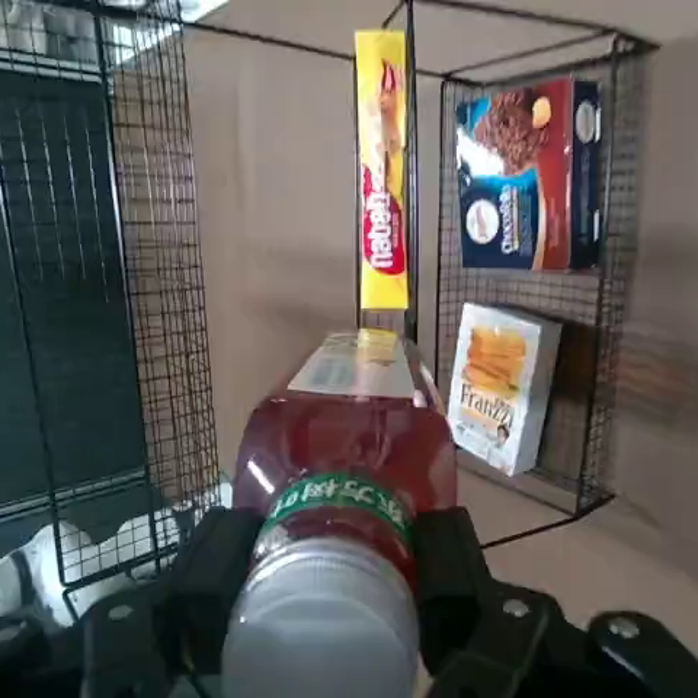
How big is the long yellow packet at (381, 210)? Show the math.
Real size ≈ 19.4 cm
Edge pixels: (380, 29), (383, 308)
Size in pixels = √((383 − 380)² + (308 − 29)²) = 279 px
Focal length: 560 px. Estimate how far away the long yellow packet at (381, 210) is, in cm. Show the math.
Depth = focal length × real size / size in pixels = 560 × 19.4 / 279 = 38.9 cm
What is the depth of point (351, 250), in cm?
79.3
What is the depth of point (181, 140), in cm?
118.7
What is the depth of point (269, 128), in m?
0.908
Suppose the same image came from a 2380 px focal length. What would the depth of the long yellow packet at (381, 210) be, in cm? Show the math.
Depth = focal length × real size / size in pixels = 2380 × 19.4 / 279 = 165.5 cm
